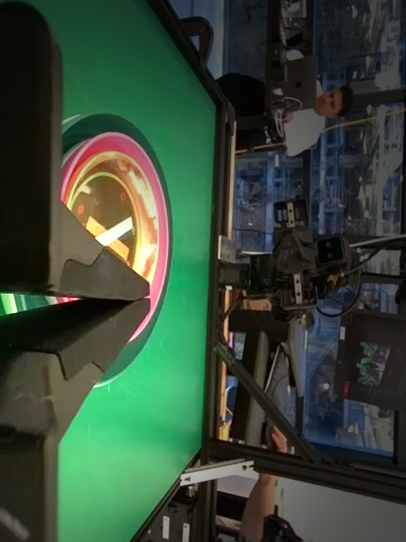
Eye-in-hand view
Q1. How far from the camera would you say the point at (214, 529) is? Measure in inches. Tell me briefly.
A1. About 32.2 inches from the camera.

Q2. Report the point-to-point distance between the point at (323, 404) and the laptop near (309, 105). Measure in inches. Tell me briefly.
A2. Approximately 90.9 inches.

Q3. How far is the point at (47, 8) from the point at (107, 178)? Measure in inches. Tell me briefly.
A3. Roughly 6.1 inches in a straight line.

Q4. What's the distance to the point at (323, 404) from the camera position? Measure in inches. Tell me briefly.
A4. Approximately 120.2 inches.

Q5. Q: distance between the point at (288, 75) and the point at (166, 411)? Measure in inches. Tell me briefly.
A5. About 86.1 inches apart.

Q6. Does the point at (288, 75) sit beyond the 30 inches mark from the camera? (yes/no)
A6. yes

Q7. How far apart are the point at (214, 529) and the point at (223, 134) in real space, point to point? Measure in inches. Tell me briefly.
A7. Somewhere around 34.0 inches.

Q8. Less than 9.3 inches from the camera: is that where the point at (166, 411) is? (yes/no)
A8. no

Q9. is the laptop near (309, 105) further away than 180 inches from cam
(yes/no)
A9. no

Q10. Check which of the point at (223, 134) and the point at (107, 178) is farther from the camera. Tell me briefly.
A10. The point at (223, 134) is farther.

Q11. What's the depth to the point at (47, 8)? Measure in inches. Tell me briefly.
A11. About 12.1 inches from the camera.

